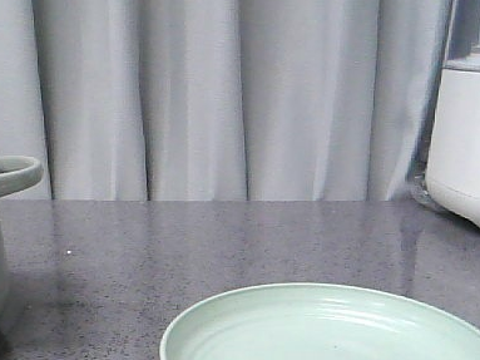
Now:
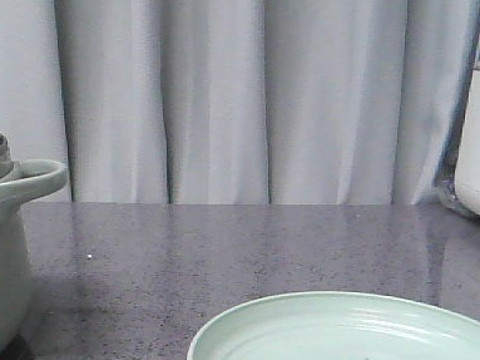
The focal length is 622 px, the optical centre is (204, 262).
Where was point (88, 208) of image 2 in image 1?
[67, 206]
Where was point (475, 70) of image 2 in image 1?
[444, 69]
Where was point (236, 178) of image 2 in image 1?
[214, 176]
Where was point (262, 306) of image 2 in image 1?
[235, 298]
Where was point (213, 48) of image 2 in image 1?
[190, 47]
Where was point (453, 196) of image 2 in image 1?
[424, 191]
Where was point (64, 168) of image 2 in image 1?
[39, 164]
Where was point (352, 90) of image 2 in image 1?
[327, 89]
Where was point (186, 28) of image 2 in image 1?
[163, 28]
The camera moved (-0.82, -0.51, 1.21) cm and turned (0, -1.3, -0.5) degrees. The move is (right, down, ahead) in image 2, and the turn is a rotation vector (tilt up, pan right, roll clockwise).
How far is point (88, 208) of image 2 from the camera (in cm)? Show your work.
Match in image 1: (67, 206)
Lens distortion: small
Corrected for the turn = (67, 206) rotated by (0, 1.3, 0.5) degrees = (82, 205)
Disparity in x = 82 − 88 = -6 px, too small to triangulate
Depth by eye ≈ 76.8 cm
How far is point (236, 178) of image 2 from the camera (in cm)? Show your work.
Match in image 1: (214, 176)
Lens distortion: small
Corrected for the turn = (214, 176) rotated by (0, 1.3, 0.5) degrees = (229, 176)
Disparity in x = 229 − 236 = -7 px, too small to triangulate
Depth by eye ≈ 78.3 cm
